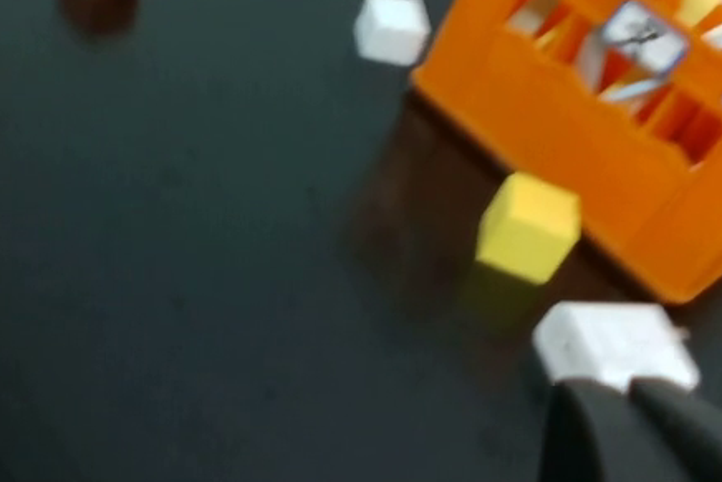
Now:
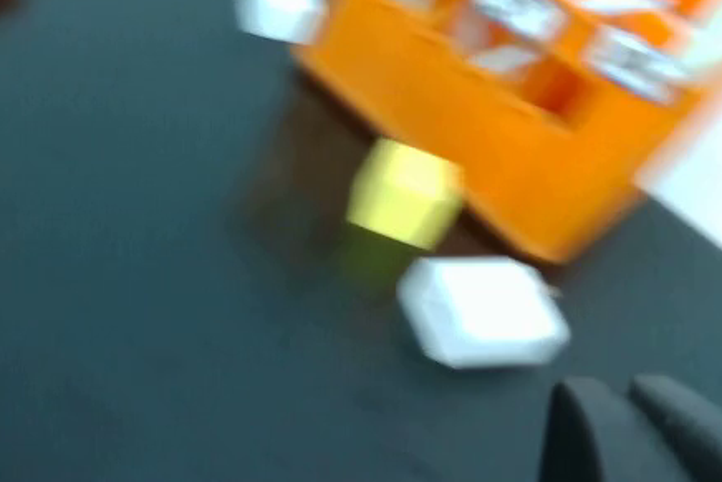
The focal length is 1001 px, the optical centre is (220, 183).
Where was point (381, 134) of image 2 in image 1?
[503, 166]
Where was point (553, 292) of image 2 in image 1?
[682, 333]
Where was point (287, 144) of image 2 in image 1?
[403, 173]
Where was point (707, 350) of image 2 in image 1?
out of view
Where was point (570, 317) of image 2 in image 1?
[699, 359]
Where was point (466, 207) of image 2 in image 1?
[589, 242]
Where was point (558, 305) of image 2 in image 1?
[688, 347]
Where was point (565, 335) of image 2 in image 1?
[695, 378]
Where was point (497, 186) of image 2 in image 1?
[624, 224]
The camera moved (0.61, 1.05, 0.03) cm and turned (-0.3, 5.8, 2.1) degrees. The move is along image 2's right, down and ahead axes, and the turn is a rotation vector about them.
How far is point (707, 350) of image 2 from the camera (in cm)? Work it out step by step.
Match in image 1: out of view, so can't triangulate
Depth by eye: about 55.7 cm
